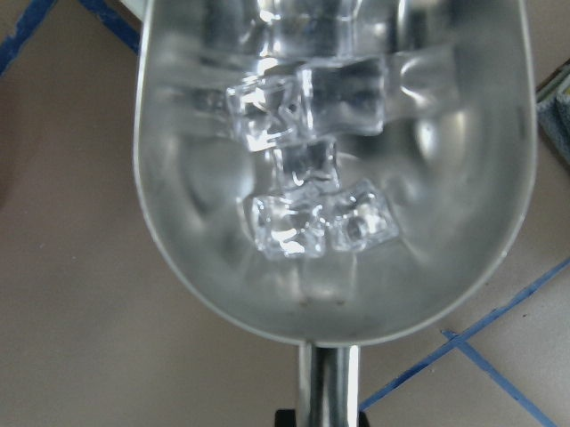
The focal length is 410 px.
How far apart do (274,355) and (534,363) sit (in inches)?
9.76

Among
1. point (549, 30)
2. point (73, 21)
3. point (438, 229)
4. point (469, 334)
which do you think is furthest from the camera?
point (469, 334)

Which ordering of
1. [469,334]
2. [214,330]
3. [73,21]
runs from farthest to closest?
[469,334] → [214,330] → [73,21]

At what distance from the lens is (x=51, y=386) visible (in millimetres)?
352

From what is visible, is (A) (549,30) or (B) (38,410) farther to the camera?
(B) (38,410)

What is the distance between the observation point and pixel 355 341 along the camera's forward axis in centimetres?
9.3

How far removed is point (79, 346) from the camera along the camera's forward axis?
0.33 metres

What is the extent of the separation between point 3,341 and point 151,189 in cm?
29.6

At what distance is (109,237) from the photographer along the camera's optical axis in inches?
11.42

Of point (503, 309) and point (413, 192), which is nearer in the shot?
point (413, 192)

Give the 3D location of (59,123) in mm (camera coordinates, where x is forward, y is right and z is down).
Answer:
(251, -138, -54)

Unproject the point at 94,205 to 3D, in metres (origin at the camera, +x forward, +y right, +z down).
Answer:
(0.278, -0.129, -0.005)

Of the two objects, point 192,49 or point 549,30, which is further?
point 549,30

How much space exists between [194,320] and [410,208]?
0.25 metres

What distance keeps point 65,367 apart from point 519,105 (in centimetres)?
37.3

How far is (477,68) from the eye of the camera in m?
0.13

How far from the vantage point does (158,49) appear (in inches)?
5.07

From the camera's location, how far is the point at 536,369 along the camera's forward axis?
0.39 metres

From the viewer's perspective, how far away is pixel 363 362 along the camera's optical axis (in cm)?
36.9

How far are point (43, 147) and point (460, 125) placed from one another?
243mm

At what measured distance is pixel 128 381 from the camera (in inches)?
14.05

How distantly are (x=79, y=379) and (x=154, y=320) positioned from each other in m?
0.09

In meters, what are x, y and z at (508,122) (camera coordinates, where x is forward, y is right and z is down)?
(0.147, 0.080, -0.032)
